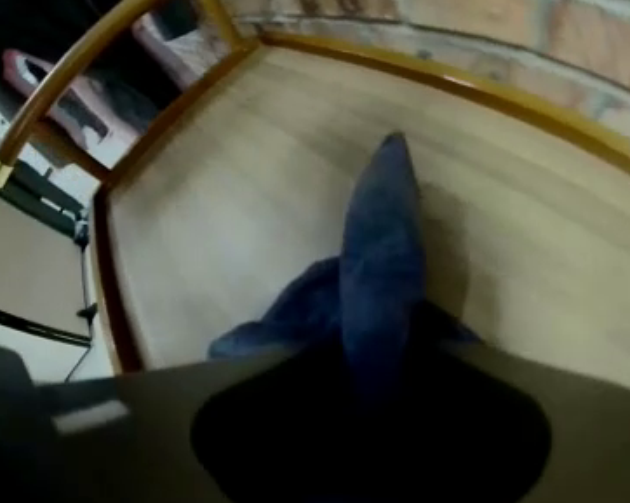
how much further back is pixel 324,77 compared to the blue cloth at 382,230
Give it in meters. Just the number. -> 0.098
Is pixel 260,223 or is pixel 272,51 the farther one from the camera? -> pixel 272,51
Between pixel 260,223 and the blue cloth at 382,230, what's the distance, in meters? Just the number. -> 0.092
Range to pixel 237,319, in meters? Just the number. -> 0.150
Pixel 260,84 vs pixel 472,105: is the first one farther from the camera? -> Yes.
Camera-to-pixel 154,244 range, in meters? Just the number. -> 0.210
